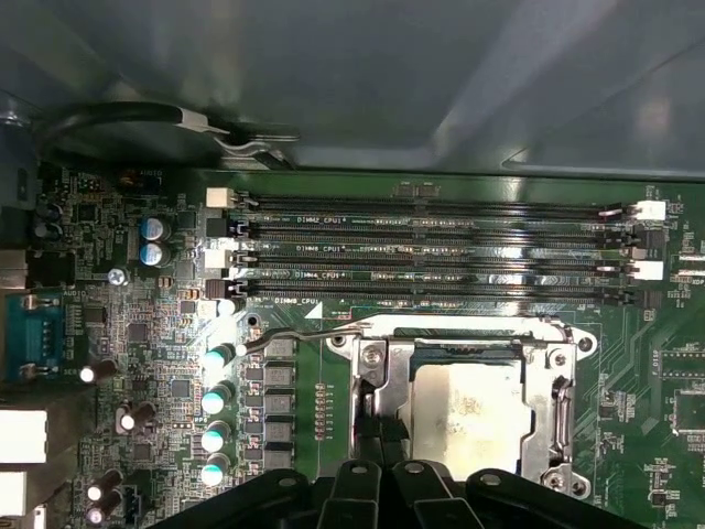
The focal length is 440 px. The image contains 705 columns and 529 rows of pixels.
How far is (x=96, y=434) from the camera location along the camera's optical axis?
16.4 centimetres

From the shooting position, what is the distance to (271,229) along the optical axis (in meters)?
0.162

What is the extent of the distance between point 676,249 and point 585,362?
57 millimetres

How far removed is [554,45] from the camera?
73mm

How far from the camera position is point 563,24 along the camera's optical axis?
6.7cm

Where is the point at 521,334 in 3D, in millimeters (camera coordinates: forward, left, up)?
(166, -65, -25)

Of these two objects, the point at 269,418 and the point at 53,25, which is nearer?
the point at 53,25

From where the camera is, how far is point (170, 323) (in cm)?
16.4

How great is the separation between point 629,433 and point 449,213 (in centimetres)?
11.3

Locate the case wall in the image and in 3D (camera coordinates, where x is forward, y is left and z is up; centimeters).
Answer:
[386, 77], at (9.5, -0.7, 4.2)

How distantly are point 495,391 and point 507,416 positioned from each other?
1.0 cm

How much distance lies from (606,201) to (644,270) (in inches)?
1.21

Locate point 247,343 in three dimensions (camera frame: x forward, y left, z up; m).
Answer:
(0.165, 0.040, -0.028)

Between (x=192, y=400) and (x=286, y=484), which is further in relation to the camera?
(x=192, y=400)

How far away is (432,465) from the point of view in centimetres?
12.1

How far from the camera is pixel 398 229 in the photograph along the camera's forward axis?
0.164 m

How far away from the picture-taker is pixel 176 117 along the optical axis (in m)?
0.114

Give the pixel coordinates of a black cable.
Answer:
[121, 114]

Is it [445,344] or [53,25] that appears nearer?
[53,25]
